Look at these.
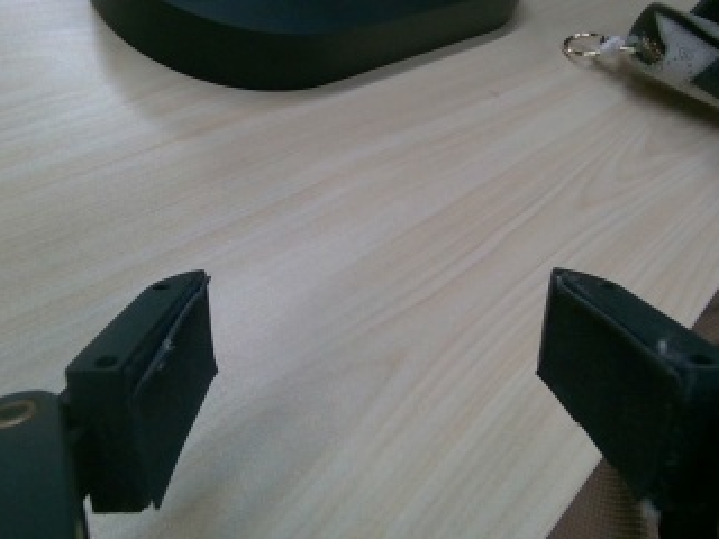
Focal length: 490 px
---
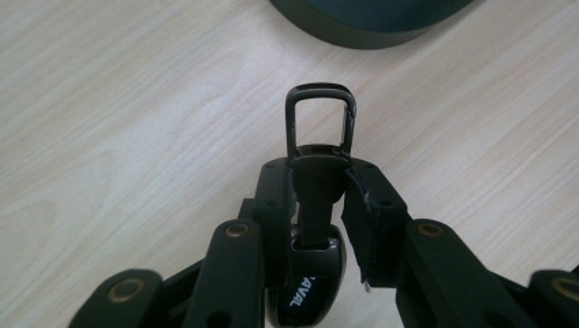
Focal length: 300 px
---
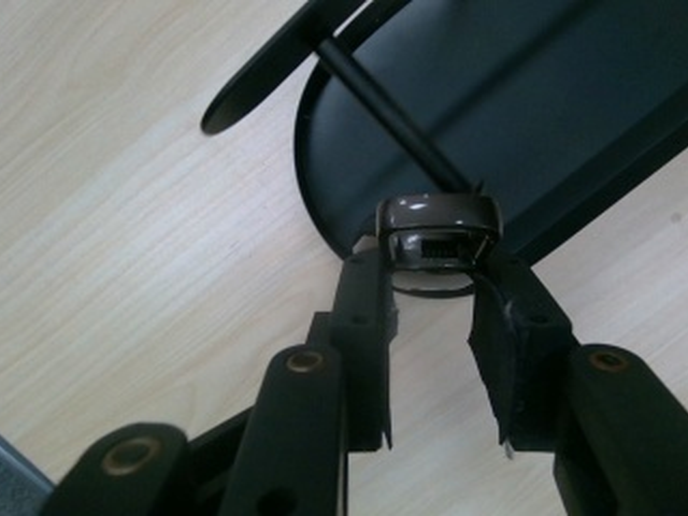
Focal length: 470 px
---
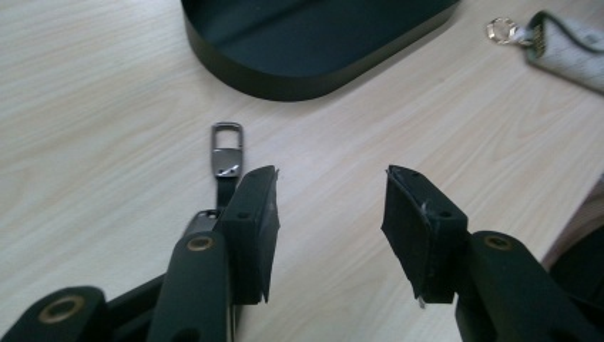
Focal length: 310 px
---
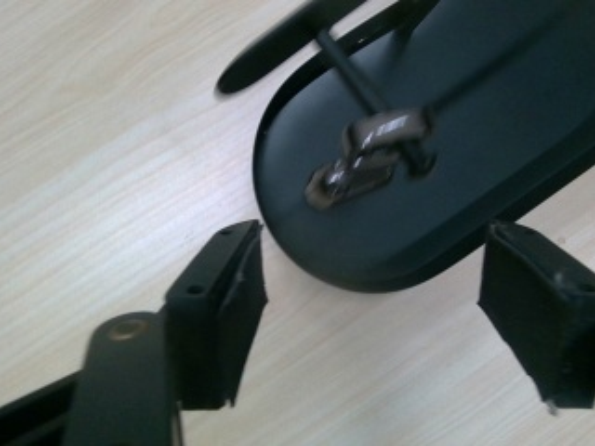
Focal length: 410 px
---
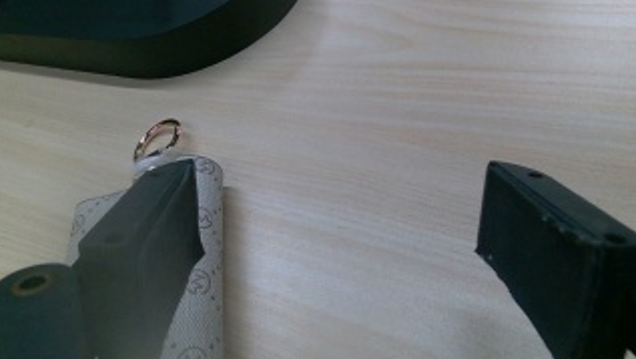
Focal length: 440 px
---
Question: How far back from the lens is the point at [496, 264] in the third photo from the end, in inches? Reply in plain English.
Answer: Roughly 2.5 inches from the viewpoint.

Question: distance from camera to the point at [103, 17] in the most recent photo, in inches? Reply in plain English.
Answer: Maybe 11.5 inches.

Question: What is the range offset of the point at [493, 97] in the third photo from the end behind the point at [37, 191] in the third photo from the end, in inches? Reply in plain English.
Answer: My estimate is 3.9 inches.

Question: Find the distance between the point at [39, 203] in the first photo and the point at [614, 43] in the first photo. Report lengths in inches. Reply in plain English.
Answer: Looks like 13.9 inches.

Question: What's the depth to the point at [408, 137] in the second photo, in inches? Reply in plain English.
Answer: Maybe 7.4 inches.

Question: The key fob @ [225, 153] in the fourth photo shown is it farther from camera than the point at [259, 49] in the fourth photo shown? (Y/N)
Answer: N

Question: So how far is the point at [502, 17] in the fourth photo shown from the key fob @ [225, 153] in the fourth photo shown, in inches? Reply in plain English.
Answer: I get 13.0 inches.

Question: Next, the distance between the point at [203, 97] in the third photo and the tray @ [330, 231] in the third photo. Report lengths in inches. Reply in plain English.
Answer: roughly 3.9 inches

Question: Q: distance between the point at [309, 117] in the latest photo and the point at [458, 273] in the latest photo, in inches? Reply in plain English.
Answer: Close to 3.7 inches.

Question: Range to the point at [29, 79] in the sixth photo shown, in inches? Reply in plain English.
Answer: About 10.8 inches.

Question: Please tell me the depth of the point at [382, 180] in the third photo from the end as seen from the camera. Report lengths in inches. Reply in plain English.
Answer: I'd say 8.8 inches.

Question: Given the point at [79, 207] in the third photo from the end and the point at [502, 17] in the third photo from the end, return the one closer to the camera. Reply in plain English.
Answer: The point at [79, 207] in the third photo from the end is the nearer one.

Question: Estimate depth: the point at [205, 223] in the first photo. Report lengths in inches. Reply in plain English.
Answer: Looks like 6.9 inches.

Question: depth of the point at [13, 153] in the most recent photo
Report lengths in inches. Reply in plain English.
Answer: Roughly 9.3 inches from the viewpoint.

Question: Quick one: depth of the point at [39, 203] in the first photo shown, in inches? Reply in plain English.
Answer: Looks like 6.3 inches.

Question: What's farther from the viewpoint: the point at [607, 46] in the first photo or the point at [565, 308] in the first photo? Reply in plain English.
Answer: Farther: the point at [607, 46] in the first photo

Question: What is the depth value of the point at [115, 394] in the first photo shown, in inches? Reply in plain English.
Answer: 2.5 inches or so.

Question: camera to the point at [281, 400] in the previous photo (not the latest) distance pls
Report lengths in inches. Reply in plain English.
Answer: Depth: 11.0 inches.

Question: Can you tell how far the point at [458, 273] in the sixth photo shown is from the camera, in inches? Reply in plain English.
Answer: Around 5.8 inches.

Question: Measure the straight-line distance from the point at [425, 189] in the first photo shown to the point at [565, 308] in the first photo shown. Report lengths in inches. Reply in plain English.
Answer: roughly 5.3 inches

